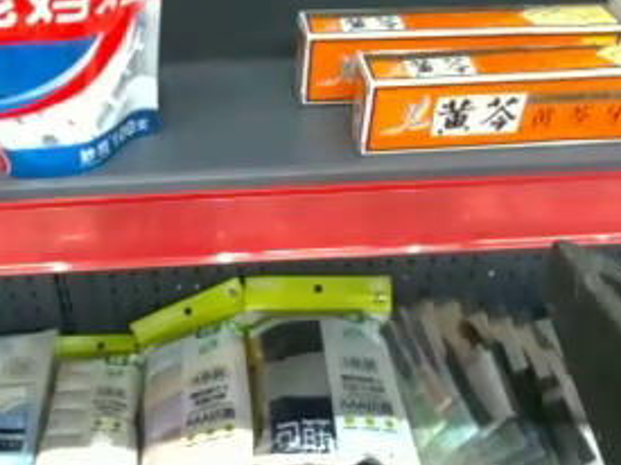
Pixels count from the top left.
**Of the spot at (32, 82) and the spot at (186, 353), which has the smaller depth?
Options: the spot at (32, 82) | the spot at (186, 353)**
the spot at (32, 82)

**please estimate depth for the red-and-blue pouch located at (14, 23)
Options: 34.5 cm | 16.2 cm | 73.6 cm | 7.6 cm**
34.5 cm

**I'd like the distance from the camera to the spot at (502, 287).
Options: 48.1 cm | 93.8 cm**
93.8 cm

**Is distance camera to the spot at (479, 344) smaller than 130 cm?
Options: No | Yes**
Yes

